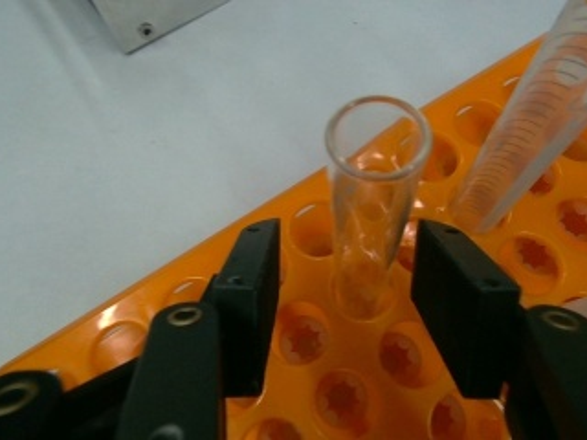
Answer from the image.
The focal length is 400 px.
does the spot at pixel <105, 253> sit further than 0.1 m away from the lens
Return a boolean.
true
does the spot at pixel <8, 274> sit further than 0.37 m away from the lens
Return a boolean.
false
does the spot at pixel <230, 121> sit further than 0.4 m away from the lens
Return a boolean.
false
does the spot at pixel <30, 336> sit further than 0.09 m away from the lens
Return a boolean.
true
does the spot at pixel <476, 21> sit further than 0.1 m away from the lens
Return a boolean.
true
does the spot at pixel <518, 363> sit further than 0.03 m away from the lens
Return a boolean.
true
